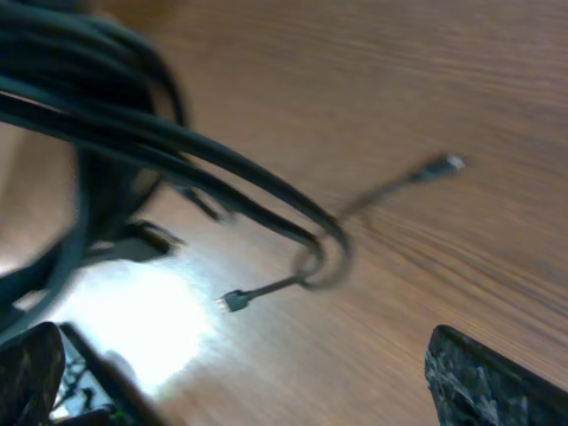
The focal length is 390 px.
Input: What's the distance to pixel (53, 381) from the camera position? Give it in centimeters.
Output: 8.4
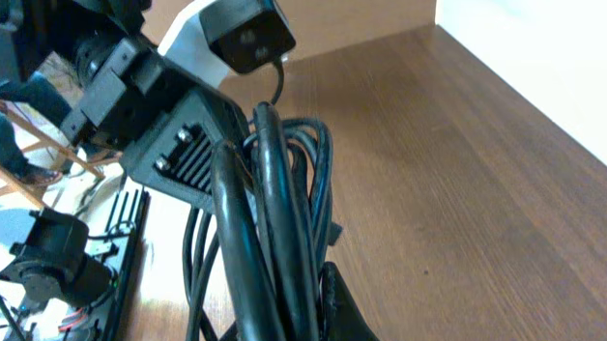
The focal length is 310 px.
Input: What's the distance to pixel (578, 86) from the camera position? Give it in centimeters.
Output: 47.4
